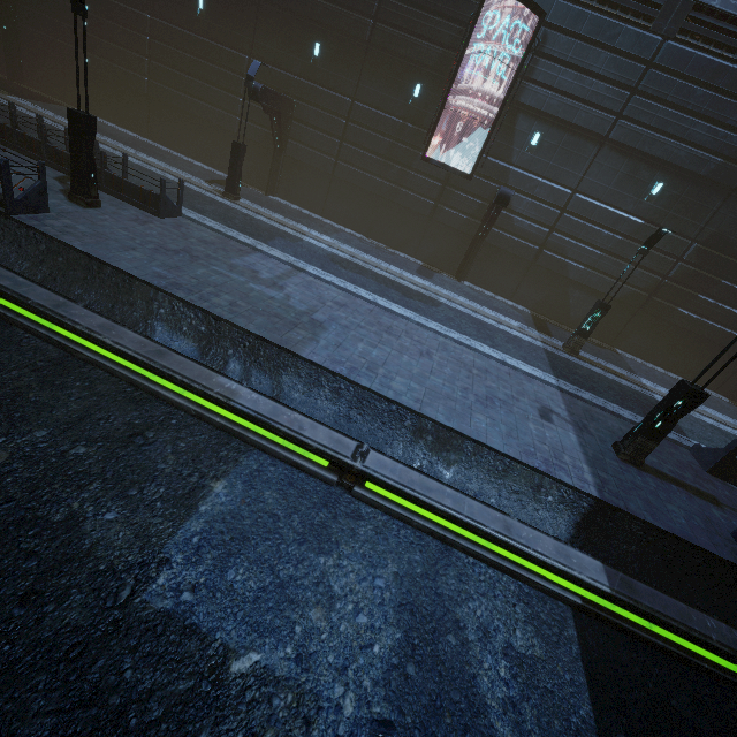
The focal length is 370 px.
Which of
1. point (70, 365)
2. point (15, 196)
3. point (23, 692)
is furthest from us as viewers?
point (15, 196)

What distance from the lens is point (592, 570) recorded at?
22.2 ft

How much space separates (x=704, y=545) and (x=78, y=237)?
1652cm

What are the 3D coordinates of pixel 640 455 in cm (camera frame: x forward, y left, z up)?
(969, -716, -229)

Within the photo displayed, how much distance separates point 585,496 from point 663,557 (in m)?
2.03

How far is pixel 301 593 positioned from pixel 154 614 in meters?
1.88

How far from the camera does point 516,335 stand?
15.9 meters

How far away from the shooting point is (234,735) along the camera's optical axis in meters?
3.99

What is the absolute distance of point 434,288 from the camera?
57.7 ft

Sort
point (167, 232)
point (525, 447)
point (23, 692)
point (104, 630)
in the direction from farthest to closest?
point (167, 232)
point (525, 447)
point (104, 630)
point (23, 692)

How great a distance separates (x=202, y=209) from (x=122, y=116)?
14.3m

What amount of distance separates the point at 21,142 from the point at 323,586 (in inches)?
692

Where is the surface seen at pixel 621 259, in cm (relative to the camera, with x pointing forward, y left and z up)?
(1867, -1281, 551)

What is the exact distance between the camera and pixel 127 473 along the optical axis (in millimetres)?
5973

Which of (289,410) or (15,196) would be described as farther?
(15,196)

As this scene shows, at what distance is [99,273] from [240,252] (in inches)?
176

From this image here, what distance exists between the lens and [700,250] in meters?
17.5

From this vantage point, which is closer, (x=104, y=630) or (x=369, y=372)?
(x=104, y=630)

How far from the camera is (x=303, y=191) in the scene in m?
21.5

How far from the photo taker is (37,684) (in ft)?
12.5

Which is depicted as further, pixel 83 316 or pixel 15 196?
pixel 15 196

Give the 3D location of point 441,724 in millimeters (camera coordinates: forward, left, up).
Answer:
(4703, -933, -4549)

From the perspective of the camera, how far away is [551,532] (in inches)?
311
